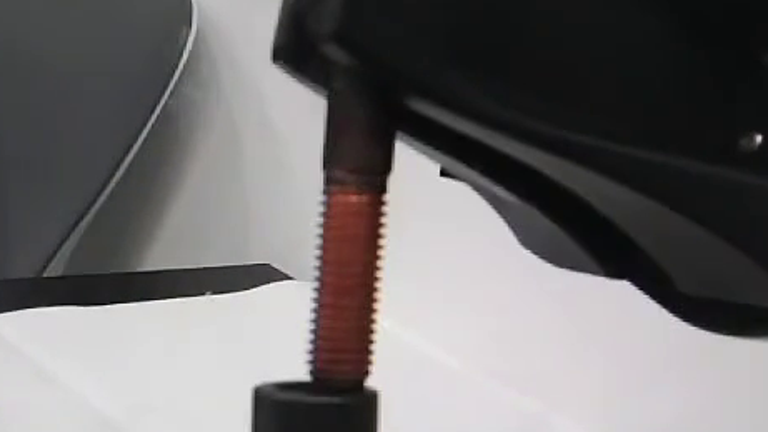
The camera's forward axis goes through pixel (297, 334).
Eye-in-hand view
Tell me the coordinates of the copper bolt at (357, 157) in the camera's frame of reference, where the axes are x right, y up, z backward, in millimetres.
Answer:
(8, 23, -107)
